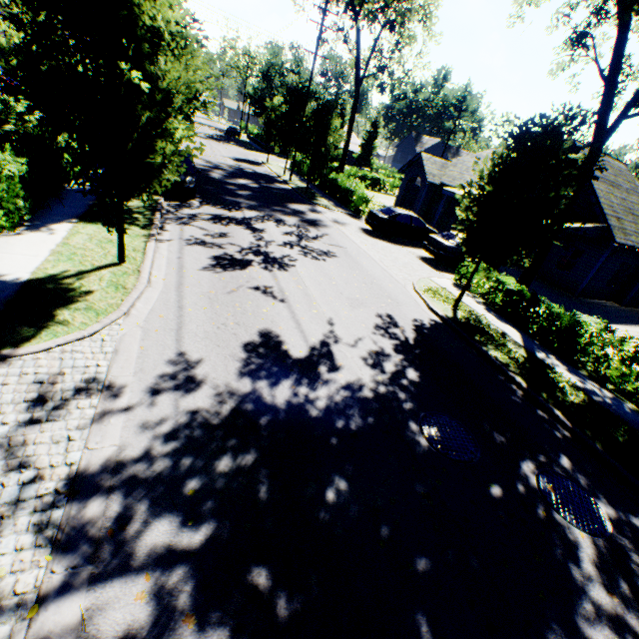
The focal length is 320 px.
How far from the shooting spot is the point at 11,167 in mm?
7582

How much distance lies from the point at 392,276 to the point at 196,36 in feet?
31.5

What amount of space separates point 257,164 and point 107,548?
35419 millimetres

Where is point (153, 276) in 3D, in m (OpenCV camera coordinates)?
(-4.24, -1.11, 8.14)

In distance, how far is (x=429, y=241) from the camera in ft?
56.2

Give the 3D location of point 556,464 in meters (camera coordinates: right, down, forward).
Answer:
(4.52, 2.77, 6.09)

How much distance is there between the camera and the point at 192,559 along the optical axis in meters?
3.32

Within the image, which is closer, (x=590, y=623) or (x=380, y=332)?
(x=590, y=623)

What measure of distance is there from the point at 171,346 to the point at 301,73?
5743 centimetres

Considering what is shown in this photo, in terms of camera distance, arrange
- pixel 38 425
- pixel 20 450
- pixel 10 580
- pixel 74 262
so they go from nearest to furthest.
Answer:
pixel 10 580
pixel 20 450
pixel 38 425
pixel 74 262

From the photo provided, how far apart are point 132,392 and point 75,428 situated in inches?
33.4

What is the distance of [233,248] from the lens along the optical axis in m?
11.2

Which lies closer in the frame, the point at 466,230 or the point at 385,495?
the point at 385,495

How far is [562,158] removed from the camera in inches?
373

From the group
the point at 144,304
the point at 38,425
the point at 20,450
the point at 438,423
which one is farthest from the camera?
the point at 144,304

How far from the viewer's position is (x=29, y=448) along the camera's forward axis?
3807mm

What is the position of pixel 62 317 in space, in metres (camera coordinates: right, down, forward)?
(-4.67, -0.05, 5.80)

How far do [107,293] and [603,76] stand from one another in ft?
53.9

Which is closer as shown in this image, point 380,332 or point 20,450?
point 20,450

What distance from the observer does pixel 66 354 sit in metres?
5.16

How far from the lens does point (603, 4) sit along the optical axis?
941 centimetres

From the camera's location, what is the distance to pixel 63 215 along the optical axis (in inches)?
377

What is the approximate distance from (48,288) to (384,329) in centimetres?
776
